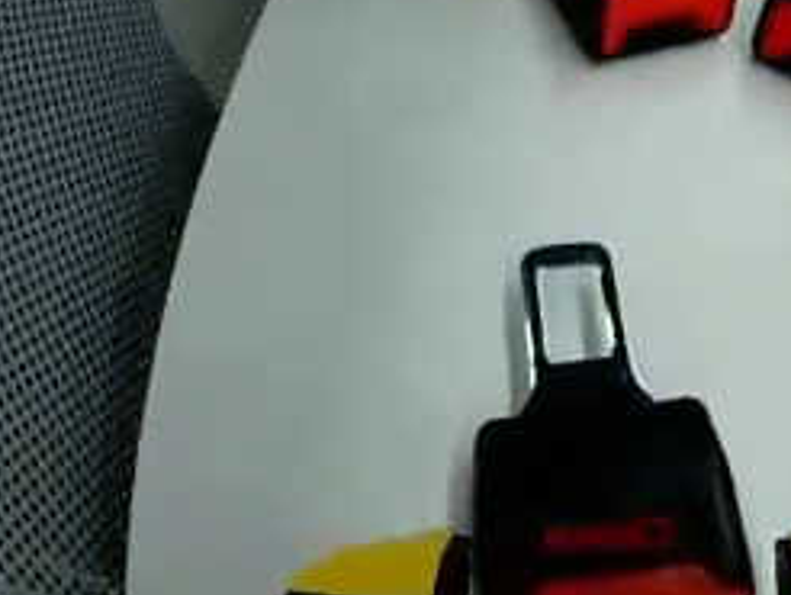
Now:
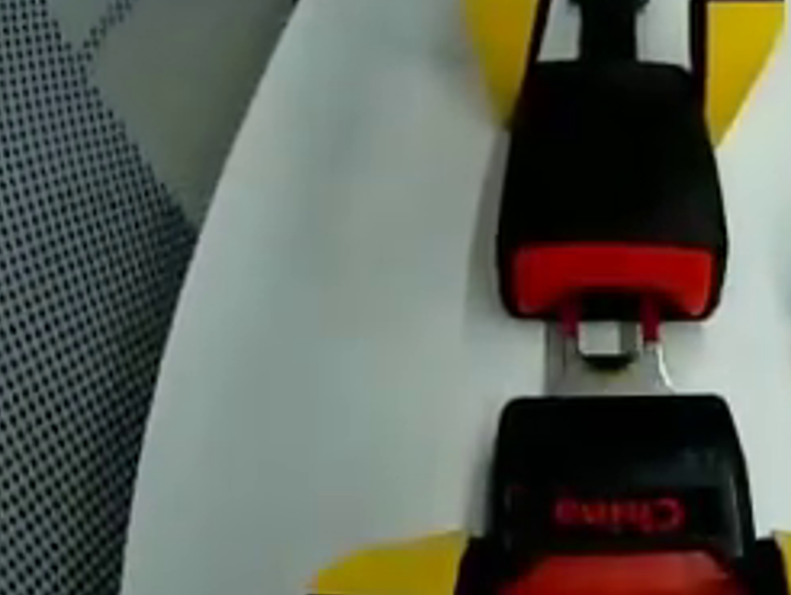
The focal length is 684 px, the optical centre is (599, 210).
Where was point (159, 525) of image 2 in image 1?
[214, 220]
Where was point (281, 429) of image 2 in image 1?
[328, 135]
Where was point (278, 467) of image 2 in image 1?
[324, 161]
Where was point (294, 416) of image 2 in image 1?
[339, 125]
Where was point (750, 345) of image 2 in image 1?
[702, 84]
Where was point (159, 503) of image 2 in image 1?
[216, 203]
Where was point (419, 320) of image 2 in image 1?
[442, 57]
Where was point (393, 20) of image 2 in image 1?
out of view
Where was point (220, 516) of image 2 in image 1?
[271, 203]
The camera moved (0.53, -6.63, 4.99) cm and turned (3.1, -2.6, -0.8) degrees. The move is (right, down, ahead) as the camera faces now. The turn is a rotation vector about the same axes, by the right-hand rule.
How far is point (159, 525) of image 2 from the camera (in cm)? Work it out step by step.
Same point in image 1: (214, 220)
Lens distortion: too large to triangulate
Estimated depth ≈ 12.9 cm
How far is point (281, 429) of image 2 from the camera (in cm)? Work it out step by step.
Same point in image 1: (328, 135)
Lens distortion: too large to triangulate
Estimated depth ≈ 14.8 cm
